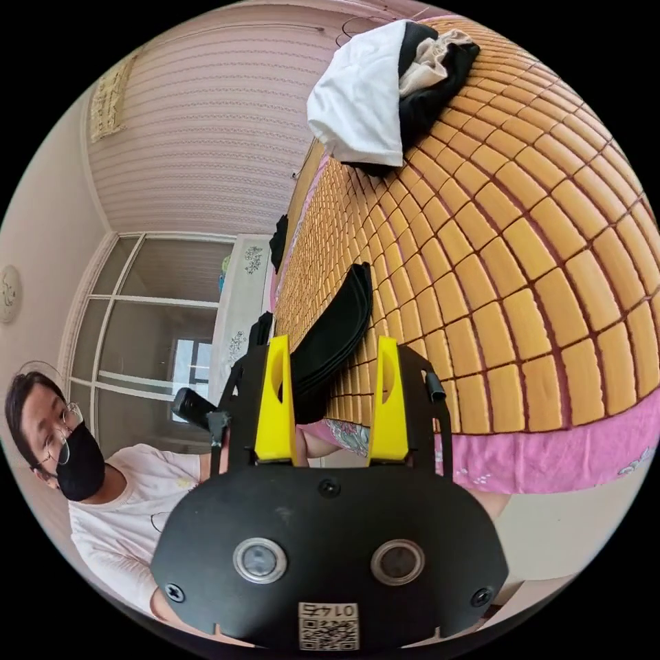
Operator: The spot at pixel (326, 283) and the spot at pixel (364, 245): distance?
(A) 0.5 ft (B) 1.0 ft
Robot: (A)
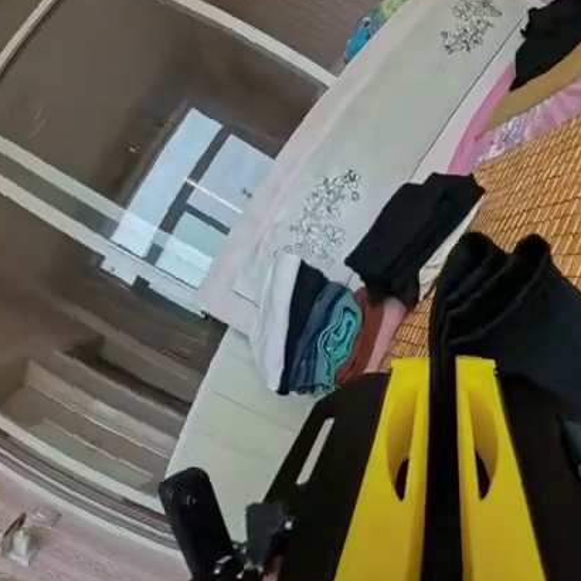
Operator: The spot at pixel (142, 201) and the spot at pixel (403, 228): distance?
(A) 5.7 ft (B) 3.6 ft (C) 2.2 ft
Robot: (B)
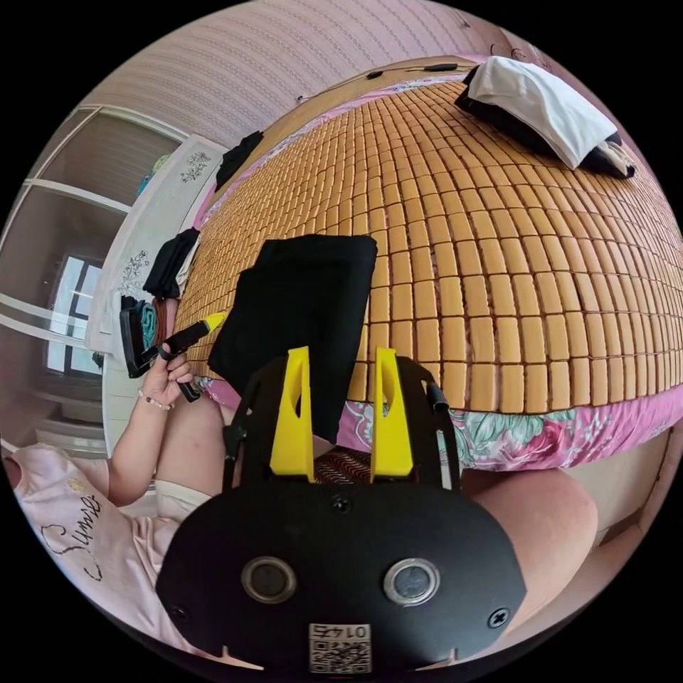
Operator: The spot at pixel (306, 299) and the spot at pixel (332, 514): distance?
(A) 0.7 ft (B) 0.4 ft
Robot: (A)
